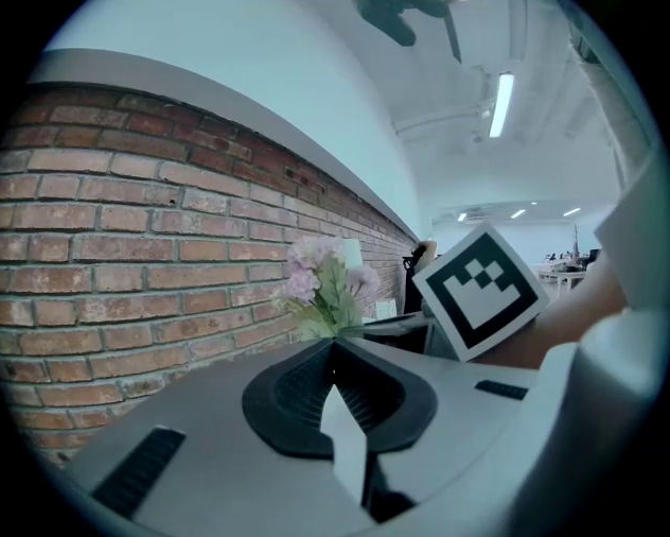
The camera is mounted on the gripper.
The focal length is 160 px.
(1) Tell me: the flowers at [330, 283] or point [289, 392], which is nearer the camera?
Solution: point [289, 392]
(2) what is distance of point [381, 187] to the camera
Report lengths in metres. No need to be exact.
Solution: 0.89 m
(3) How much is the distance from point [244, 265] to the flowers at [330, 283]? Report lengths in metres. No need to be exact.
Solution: 0.31 m
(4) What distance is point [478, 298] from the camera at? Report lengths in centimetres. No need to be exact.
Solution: 7 cm
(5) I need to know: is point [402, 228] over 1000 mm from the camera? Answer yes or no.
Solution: yes
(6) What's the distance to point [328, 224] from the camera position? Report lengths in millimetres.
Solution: 684 mm
